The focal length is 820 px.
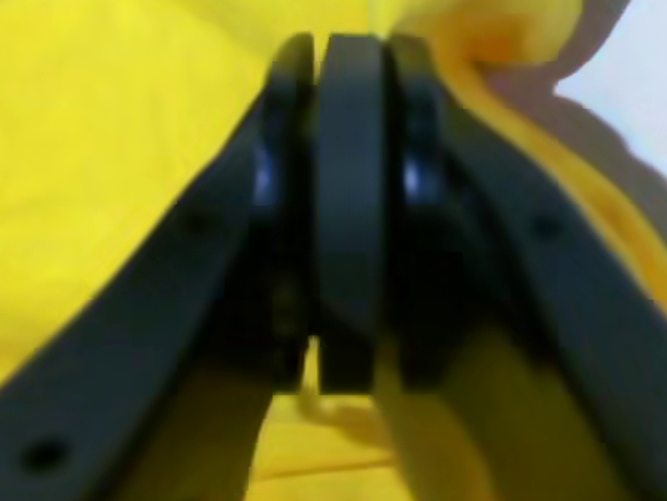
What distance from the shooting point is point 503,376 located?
8.1 centimetres

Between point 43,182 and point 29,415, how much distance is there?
189 millimetres

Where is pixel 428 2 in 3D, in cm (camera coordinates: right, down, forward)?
(1.6, -4.1, 13.1)

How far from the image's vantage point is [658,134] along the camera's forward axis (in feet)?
0.549

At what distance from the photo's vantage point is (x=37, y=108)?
0.769 ft

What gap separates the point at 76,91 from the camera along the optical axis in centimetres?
22.6

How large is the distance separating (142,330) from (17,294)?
0.655 feet

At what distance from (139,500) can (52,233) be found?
19.4 centimetres

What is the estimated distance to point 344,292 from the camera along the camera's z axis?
9.1 cm

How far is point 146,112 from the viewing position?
0.217m

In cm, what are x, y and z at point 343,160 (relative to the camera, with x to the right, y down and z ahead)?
(0.1, -1.0, 8.9)

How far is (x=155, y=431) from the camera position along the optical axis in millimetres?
63

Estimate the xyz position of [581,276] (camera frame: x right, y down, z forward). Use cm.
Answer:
(2.3, 0.2, 7.5)

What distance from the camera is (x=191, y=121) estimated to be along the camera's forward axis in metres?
0.210

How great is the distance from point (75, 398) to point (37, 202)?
19.1 centimetres

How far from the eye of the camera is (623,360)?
6.6 cm
